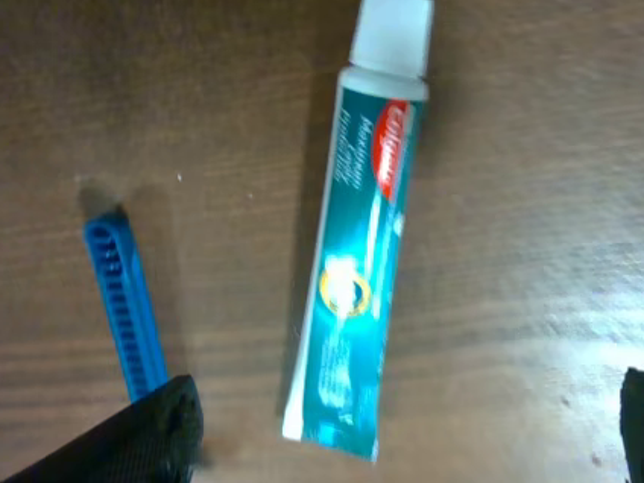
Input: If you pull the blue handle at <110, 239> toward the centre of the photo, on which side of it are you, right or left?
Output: Right
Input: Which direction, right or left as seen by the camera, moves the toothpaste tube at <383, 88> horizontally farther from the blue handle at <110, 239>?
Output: Right
